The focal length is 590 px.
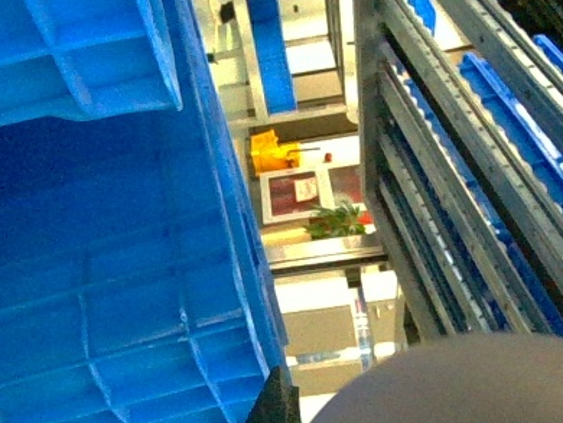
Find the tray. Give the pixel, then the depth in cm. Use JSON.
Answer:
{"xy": [133, 309], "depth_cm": 27.1}

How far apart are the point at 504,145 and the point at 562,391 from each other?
0.765 m

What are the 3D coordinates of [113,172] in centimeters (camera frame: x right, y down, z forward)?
(-9.7, -2.2, 33.6)

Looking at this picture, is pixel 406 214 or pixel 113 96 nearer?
pixel 113 96

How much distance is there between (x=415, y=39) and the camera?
97.4 centimetres

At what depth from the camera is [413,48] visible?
38.79 inches

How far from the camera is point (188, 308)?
0.878ft

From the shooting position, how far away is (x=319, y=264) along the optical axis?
1.365 metres

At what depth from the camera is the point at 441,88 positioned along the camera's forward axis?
920 millimetres

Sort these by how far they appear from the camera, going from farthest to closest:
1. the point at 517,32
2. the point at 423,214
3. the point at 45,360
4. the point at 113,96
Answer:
the point at 423,214 > the point at 517,32 > the point at 45,360 > the point at 113,96

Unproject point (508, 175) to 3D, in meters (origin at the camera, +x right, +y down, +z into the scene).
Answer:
(0.289, -0.045, 0.745)

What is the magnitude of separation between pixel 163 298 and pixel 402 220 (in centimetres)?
103.9

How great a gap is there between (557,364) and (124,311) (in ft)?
0.749

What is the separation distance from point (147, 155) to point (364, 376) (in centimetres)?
28.2

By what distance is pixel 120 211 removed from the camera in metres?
0.314

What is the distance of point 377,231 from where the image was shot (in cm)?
135.1

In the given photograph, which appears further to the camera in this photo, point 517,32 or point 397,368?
point 517,32

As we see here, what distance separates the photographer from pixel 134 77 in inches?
7.10
